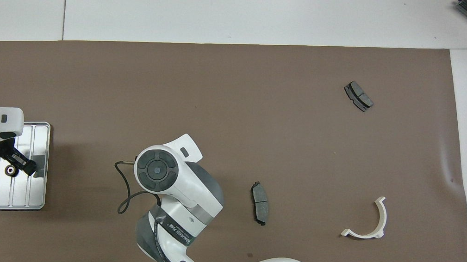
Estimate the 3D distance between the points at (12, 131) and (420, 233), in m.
1.044
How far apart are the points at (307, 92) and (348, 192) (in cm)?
30.4
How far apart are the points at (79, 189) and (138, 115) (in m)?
0.262
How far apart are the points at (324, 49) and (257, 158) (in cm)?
38.5
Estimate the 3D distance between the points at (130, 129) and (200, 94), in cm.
22.3
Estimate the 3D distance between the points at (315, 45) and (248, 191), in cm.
48.0
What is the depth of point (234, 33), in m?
0.939
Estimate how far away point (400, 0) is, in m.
0.968
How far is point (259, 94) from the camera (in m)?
0.913
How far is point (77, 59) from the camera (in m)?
0.923
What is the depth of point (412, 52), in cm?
93.0
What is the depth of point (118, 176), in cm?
86.4
